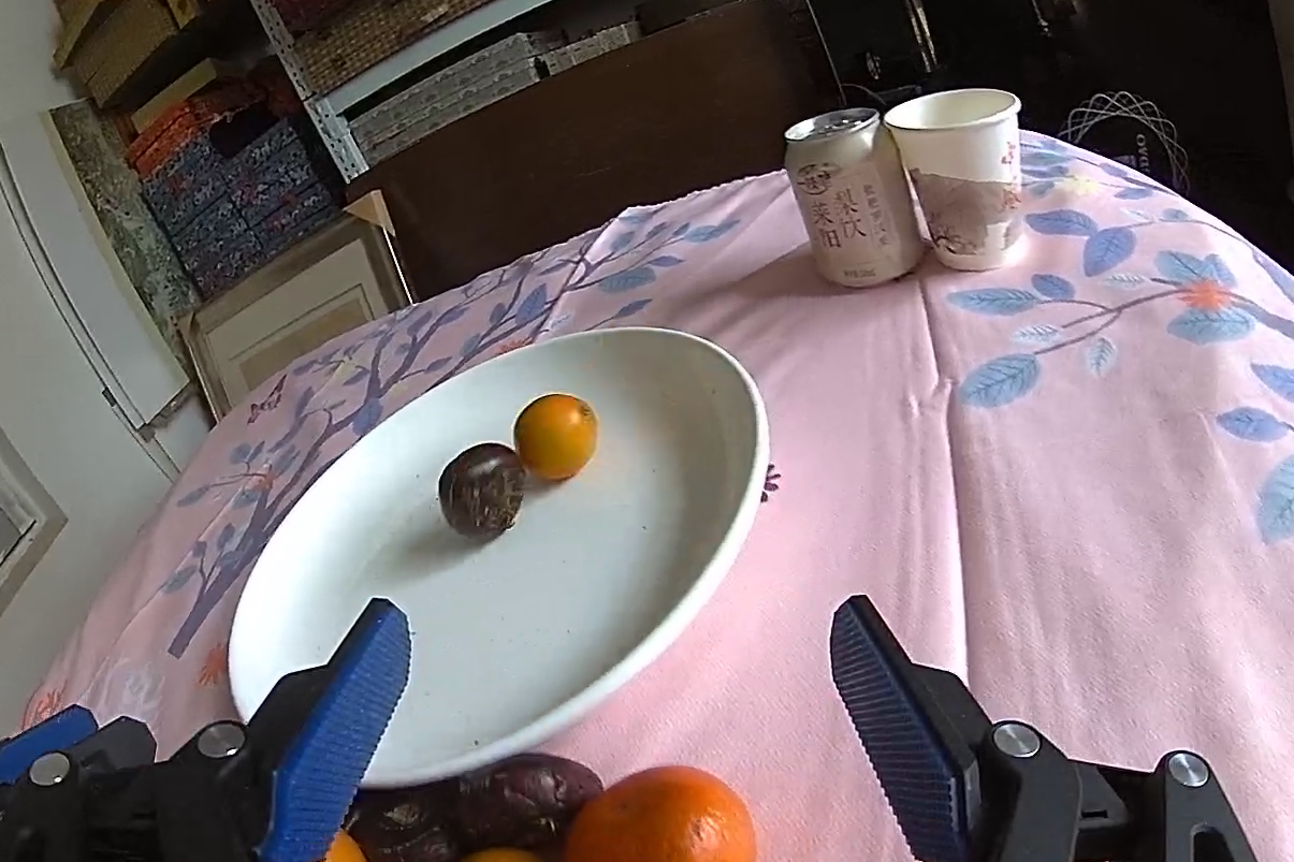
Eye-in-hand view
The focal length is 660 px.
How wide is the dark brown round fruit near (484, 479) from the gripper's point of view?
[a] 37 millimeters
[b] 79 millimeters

[a] 37 millimeters

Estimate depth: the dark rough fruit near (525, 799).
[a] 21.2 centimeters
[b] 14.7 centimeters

[b] 14.7 centimeters

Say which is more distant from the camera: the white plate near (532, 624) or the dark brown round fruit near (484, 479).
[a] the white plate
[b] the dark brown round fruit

[b] the dark brown round fruit

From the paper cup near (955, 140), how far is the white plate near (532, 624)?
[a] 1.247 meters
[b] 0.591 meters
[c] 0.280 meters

[c] 0.280 meters

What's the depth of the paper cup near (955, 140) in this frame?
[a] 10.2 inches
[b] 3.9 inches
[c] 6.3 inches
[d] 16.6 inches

[a] 10.2 inches

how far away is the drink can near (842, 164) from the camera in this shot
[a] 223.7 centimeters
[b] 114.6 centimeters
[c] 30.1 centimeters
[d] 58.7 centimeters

[c] 30.1 centimeters

